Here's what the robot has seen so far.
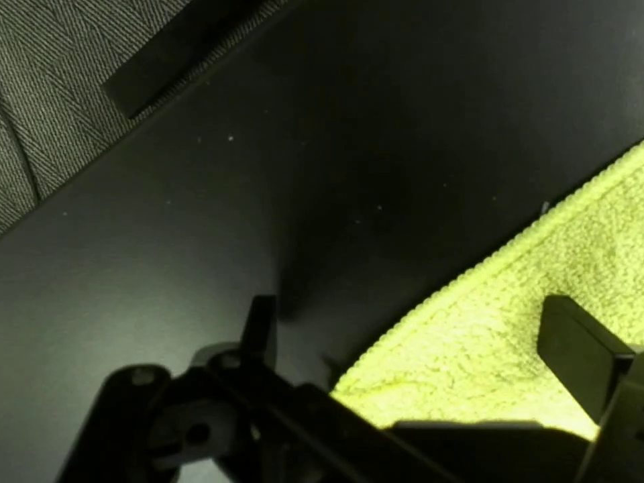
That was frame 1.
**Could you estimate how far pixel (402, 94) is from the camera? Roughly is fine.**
around 155 mm

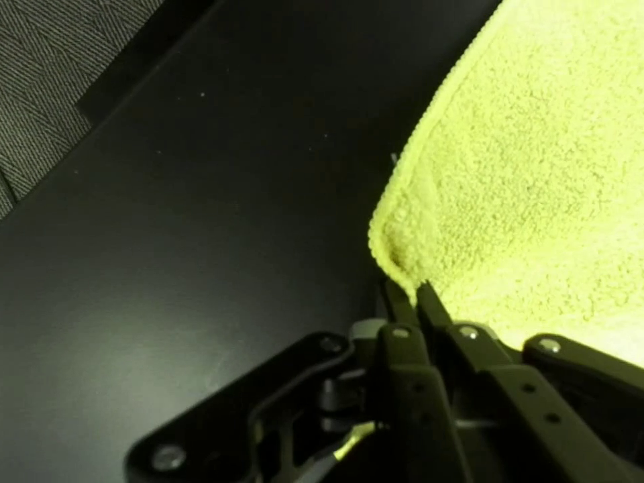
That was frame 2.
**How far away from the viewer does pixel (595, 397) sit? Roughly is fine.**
around 110 mm

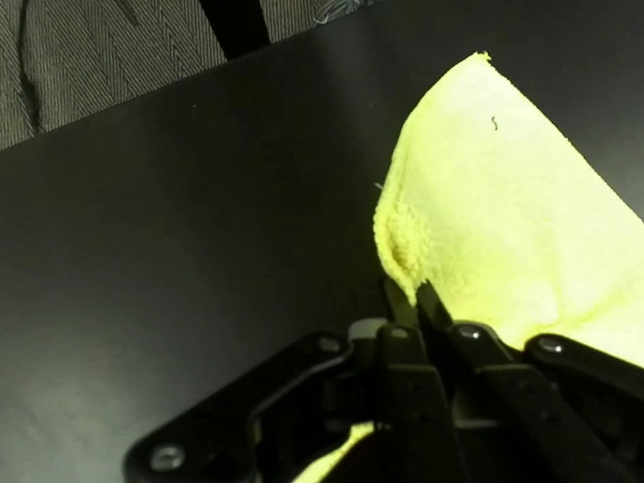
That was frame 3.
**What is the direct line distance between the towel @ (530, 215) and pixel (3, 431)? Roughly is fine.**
around 362 mm

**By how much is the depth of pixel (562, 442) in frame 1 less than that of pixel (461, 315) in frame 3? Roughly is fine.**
77 mm

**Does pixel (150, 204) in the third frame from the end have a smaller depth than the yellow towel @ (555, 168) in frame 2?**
yes

